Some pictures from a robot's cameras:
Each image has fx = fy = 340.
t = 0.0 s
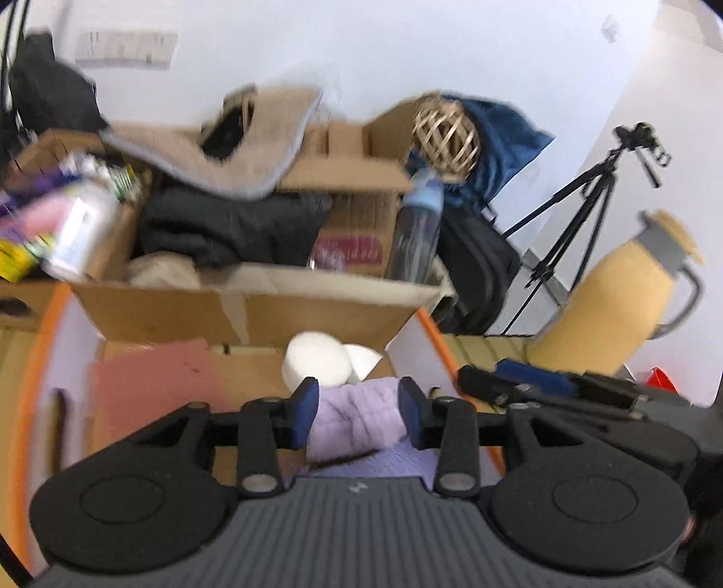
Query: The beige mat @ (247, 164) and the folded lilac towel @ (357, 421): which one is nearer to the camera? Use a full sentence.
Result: Of the folded lilac towel @ (357, 421) and the beige mat @ (247, 164), the one nearer the lens is the folded lilac towel.
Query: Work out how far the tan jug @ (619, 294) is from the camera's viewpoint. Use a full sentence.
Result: The camera sees the tan jug @ (619, 294) at a depth of 33.8 centimeters.
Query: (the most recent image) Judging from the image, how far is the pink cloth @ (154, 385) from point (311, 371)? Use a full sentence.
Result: In the real scene, the pink cloth @ (154, 385) and point (311, 371) are separated by 12.6 centimeters, point to point.
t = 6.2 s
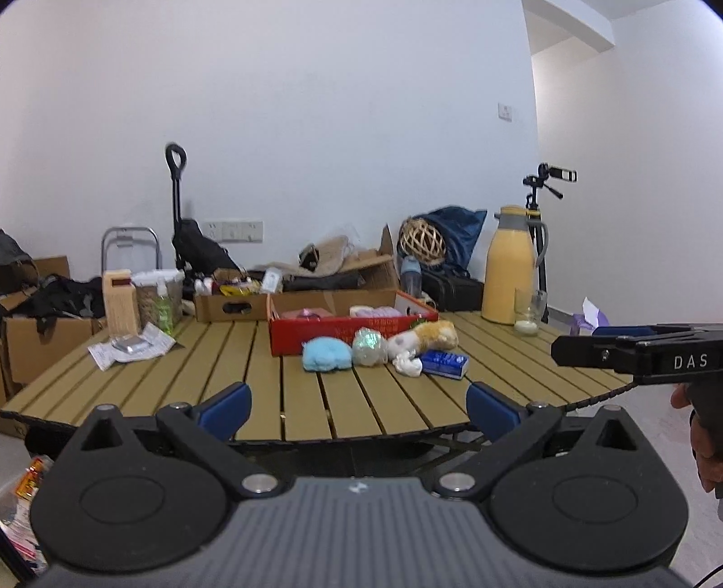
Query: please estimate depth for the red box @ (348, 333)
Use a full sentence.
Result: From the lens, the red box @ (348, 333) is about 61.1 centimeters away.
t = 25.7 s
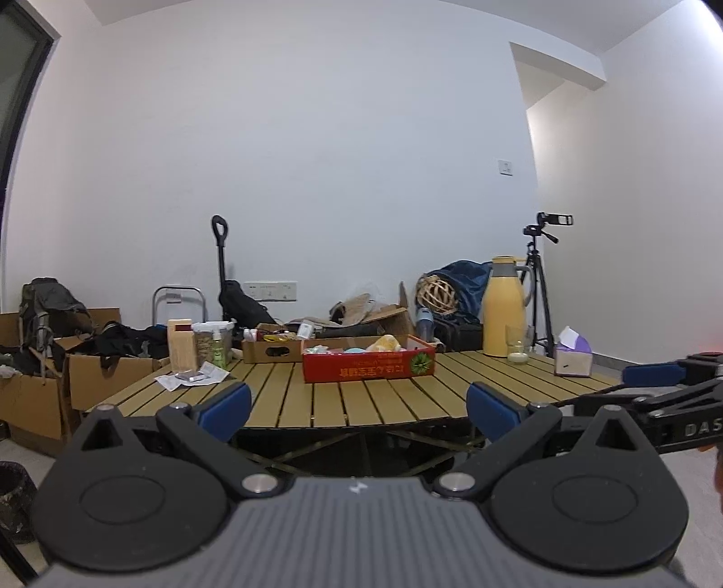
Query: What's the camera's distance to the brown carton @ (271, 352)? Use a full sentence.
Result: The image puts the brown carton @ (271, 352) at a depth of 97.5 centimeters.
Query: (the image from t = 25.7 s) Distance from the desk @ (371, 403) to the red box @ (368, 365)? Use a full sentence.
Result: The straight-line distance between the red box @ (368, 365) and the desk @ (371, 403) is 15.5 centimeters.
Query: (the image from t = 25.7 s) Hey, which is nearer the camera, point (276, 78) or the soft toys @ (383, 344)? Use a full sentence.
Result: For point (276, 78) versus the soft toys @ (383, 344), closer to the camera is the soft toys @ (383, 344).
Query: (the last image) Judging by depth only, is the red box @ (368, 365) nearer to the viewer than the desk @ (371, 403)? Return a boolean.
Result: false
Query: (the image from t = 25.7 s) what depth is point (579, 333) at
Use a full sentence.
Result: Along the camera's viewing axis, point (579, 333) is 244.1 centimeters out.
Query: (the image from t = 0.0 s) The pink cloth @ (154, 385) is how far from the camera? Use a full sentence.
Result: Relative to the camera, the pink cloth @ (154, 385) sits at a depth of 20.2 centimeters.
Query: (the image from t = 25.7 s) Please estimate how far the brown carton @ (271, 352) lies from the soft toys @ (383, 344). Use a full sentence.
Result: The vector from the brown carton @ (271, 352) to the soft toys @ (383, 344) has a length of 35.3 centimeters.
